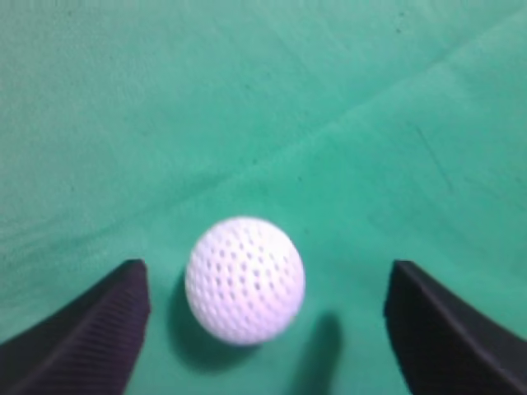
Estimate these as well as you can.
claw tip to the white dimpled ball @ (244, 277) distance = 9 millimetres
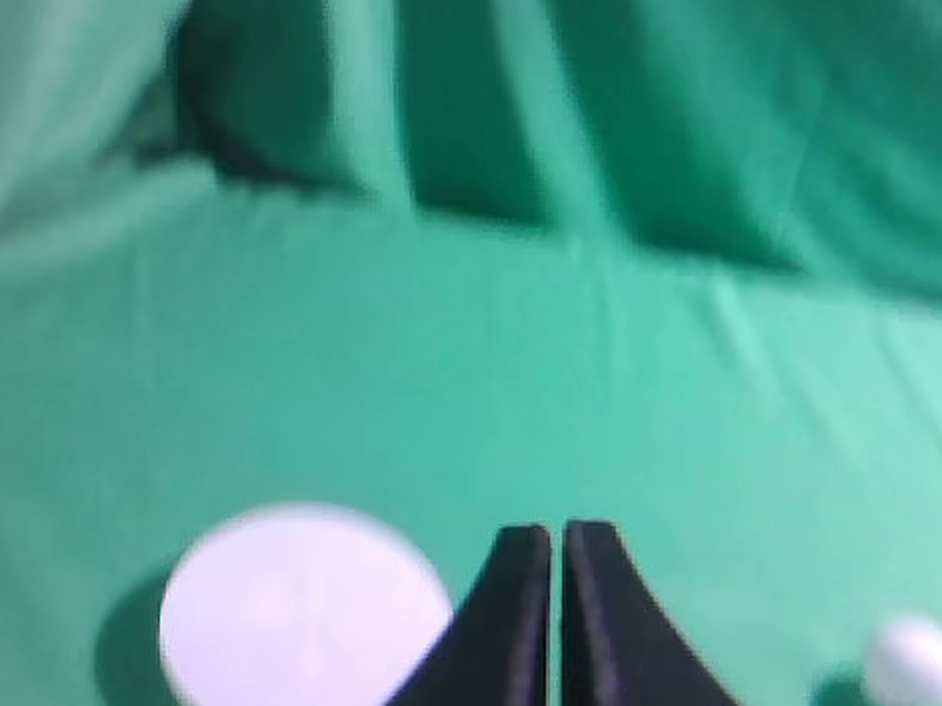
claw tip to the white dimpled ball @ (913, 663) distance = 351 millimetres
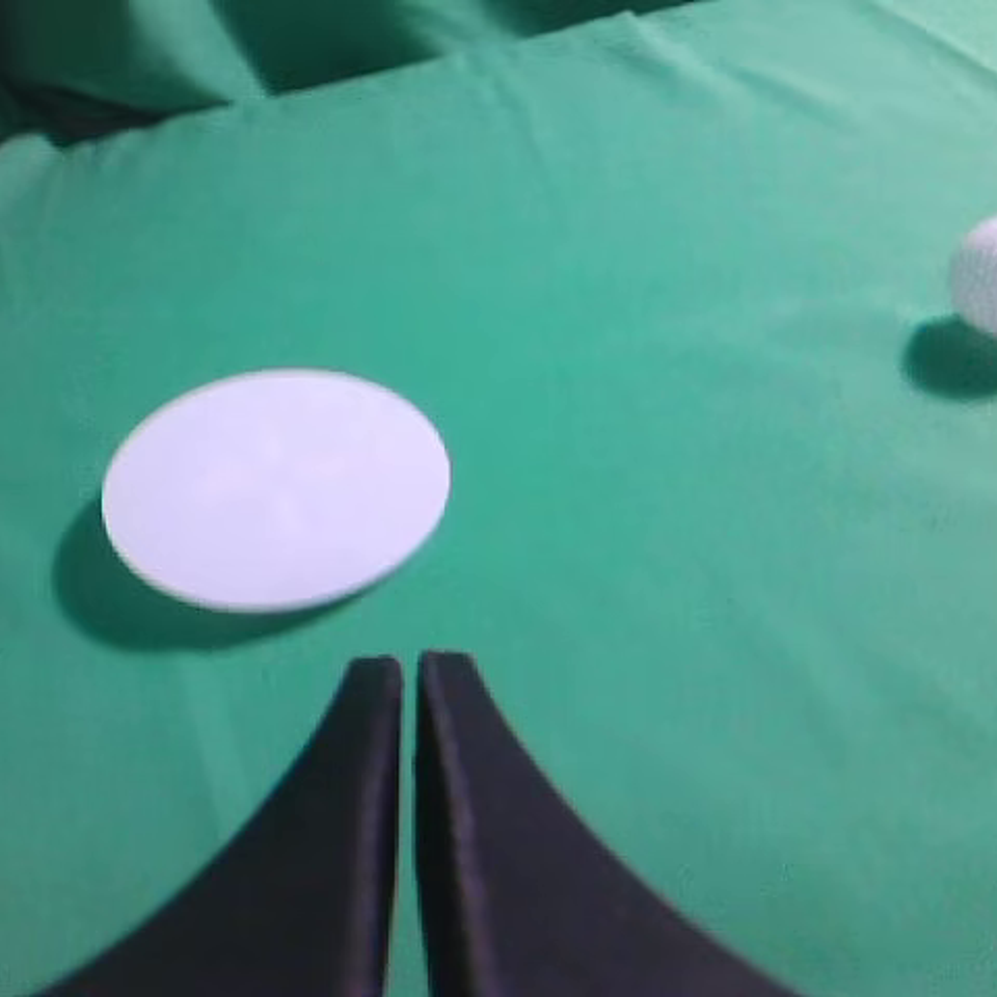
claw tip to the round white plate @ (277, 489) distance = 231 millimetres
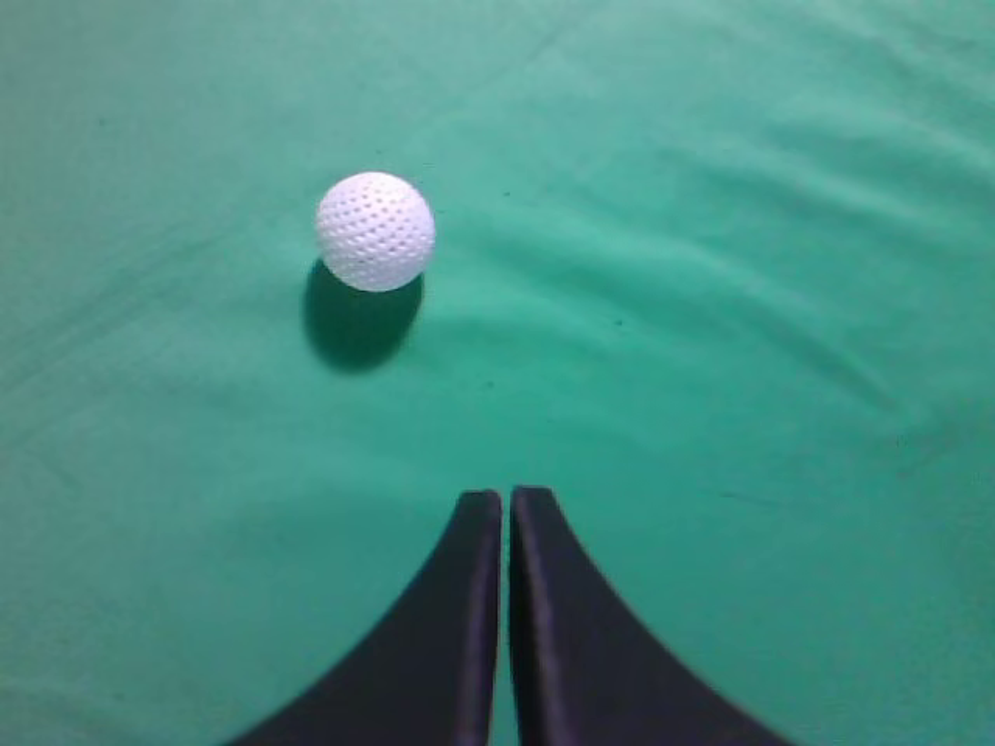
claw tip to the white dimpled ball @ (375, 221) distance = 146 millimetres
